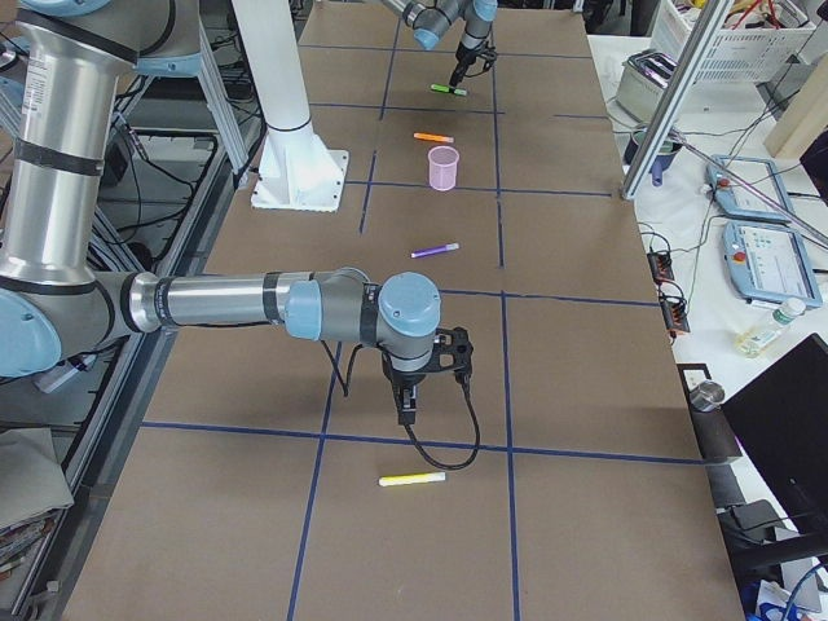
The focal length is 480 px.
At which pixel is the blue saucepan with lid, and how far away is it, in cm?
(672, 142), 162.5 cm
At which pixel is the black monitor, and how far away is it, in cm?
(779, 419), 85.7 cm
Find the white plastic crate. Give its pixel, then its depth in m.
(756, 40), 1.844 m
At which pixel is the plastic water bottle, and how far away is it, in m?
(765, 329), 1.181 m
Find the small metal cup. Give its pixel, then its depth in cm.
(707, 396), 108.8 cm
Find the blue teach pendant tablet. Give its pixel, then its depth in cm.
(747, 192), 148.2 cm
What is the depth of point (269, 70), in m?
1.138
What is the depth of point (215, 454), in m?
1.003
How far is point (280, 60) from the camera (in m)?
1.125
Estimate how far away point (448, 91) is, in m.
1.747
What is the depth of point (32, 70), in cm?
53.0
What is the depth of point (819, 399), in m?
0.770
